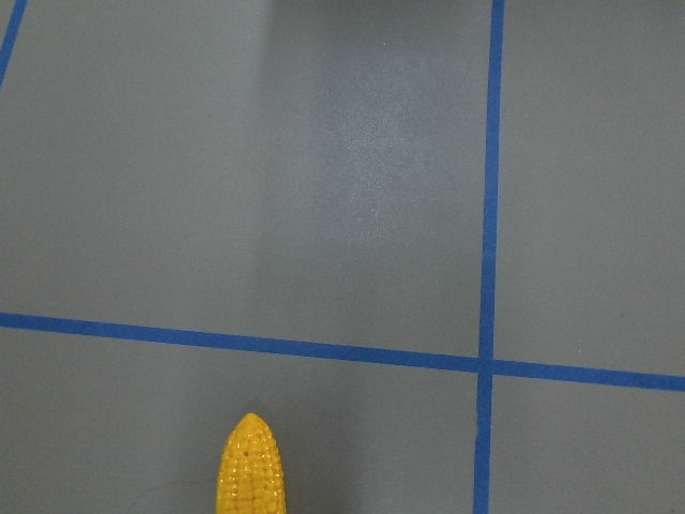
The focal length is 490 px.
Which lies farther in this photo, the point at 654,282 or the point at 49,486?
the point at 654,282

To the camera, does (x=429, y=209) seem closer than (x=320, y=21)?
Yes

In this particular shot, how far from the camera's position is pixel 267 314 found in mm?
349

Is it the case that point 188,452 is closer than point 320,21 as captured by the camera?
Yes

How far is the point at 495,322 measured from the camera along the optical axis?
34.5 centimetres

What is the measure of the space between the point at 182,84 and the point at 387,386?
280 millimetres

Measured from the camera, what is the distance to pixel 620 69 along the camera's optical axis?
1.274ft

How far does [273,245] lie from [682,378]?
297mm

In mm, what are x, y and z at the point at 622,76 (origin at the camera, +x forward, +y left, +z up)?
(387, -220, 140)

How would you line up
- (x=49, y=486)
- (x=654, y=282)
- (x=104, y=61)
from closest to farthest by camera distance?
1. (x=49, y=486)
2. (x=654, y=282)
3. (x=104, y=61)

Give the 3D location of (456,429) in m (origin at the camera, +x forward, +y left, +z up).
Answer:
(0.330, -0.076, -0.117)

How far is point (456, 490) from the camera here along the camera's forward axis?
32.2 cm

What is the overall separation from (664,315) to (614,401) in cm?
7.1

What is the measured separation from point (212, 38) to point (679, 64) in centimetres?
37.3

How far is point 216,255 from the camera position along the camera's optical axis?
1.179 ft

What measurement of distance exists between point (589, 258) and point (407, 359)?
5.91 inches

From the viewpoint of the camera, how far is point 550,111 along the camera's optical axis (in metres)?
0.381

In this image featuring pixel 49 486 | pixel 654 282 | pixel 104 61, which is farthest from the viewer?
pixel 104 61

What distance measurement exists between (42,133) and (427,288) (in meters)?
0.319

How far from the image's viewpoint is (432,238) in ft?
1.180

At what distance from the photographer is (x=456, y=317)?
0.347 m

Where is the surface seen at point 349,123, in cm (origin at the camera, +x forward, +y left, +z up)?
(38.1, -0.5, 10.2)

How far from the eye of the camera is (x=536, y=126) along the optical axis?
0.378 meters
